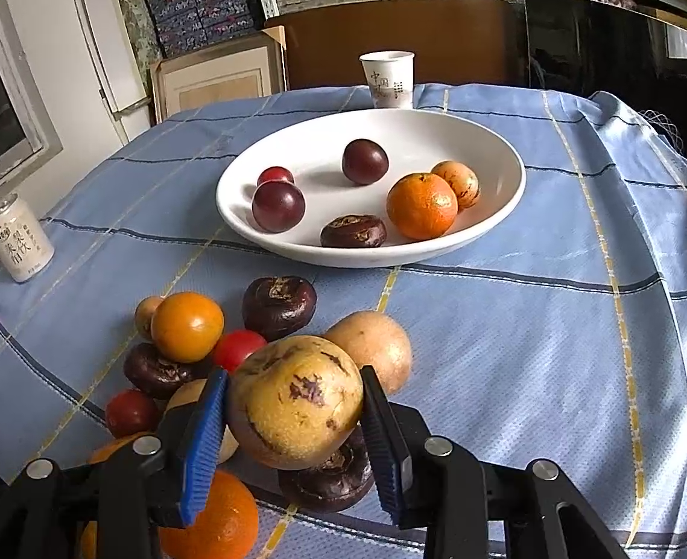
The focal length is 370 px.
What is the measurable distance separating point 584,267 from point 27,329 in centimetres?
46.8

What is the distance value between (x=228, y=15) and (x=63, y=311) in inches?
58.87

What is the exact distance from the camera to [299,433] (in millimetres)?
93

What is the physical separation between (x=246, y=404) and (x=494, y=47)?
132.2cm

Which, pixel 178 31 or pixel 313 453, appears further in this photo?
pixel 178 31

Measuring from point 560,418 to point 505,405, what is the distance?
0.03 metres

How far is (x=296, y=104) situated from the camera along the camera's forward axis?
56.7 cm

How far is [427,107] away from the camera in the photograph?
47.8 centimetres

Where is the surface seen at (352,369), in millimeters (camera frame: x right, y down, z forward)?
(3, 27, 109)

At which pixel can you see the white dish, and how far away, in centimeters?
[497, 209], 22.9 centimeters

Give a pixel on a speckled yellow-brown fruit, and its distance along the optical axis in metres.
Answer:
(295, 402), 0.094 metres

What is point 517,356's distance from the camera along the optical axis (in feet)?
0.61

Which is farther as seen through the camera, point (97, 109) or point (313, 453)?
point (97, 109)

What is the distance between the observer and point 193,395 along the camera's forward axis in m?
0.15

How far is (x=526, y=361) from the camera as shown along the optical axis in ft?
0.60

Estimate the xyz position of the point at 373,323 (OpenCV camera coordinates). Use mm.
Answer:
(15, 21, 179)

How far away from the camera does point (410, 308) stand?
22.3cm

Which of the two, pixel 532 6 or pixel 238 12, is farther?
pixel 238 12

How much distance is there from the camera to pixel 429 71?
112.3 centimetres
